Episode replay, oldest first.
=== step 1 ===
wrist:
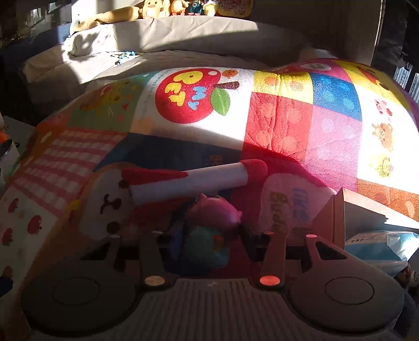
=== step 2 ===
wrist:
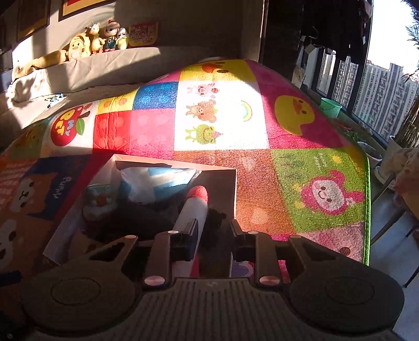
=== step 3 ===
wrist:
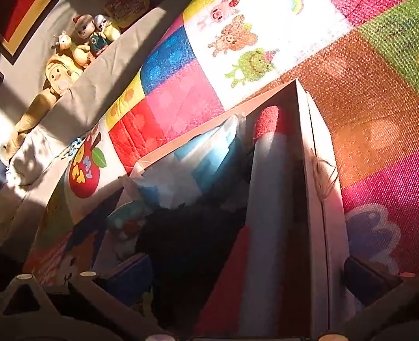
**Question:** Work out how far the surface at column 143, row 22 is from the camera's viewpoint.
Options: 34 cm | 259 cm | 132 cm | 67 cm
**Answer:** 132 cm

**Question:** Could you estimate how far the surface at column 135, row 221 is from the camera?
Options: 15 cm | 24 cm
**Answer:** 24 cm

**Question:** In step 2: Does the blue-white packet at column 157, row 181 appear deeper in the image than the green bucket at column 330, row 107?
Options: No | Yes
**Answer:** No

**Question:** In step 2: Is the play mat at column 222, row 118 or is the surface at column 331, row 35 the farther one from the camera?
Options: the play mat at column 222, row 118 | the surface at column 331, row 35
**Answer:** the surface at column 331, row 35

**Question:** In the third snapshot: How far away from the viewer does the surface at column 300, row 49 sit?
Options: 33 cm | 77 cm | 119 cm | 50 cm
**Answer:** 33 cm

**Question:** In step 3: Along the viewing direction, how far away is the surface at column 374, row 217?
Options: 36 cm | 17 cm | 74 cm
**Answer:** 17 cm

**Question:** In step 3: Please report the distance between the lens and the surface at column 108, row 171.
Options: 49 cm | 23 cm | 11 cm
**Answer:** 49 cm

